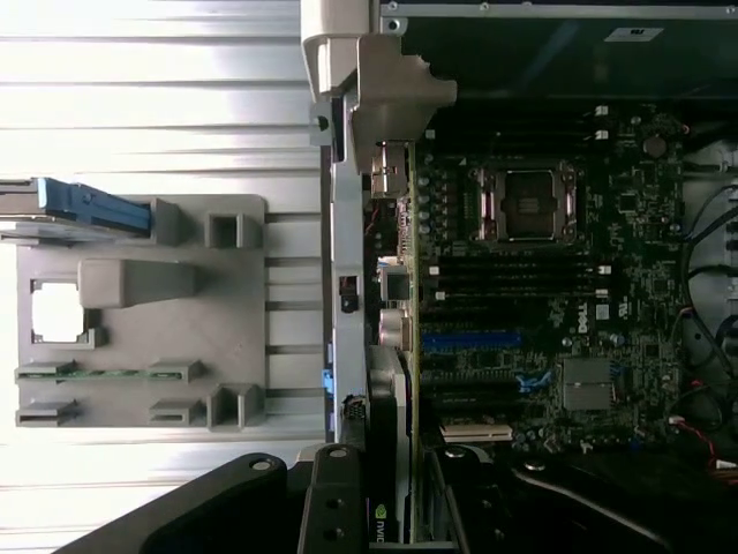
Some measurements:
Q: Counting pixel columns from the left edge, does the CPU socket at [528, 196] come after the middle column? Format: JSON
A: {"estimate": "yes"}
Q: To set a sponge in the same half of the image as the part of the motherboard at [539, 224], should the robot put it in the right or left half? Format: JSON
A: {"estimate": "right"}
